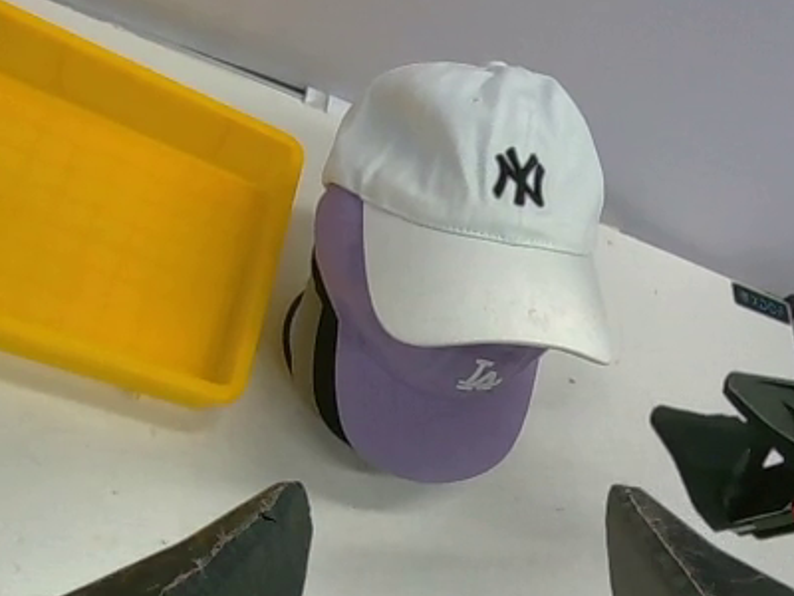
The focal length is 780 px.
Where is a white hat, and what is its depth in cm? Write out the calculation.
Pixel: (473, 169)
Endpoints: (467, 66), (467, 344)
Size in pixels = 344 - 66 = 278 px
Real size ~ 17.2 cm
Distance from the camera = focal length * real size / size in pixels = 780 * 17.2 / 278 = 48.3 cm
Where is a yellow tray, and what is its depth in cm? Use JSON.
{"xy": [104, 209], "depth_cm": 59.8}
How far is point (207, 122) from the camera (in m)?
0.62
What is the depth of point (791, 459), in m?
0.39
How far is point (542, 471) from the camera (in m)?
0.74
